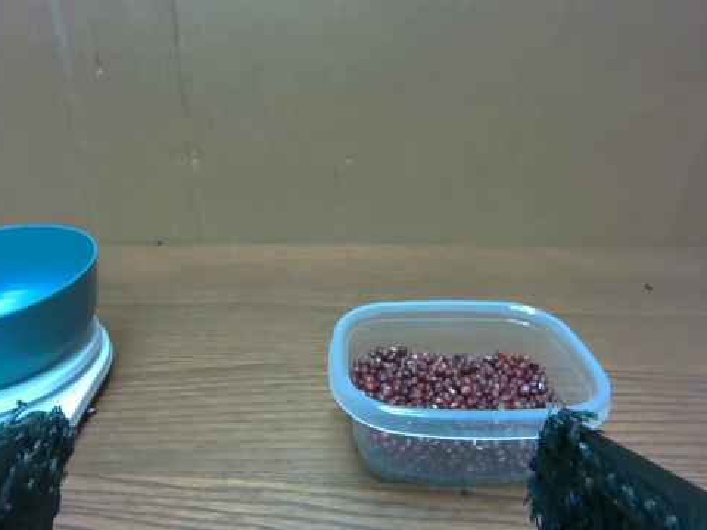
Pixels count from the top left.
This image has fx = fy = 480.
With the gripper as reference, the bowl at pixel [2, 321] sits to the left.
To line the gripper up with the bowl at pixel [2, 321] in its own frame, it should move 19 centimeters to the left and 8 centimeters down.
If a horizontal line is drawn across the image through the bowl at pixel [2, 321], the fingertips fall below it.
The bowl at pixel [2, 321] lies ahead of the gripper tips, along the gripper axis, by 18 centimeters.
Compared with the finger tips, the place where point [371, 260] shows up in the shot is higher.
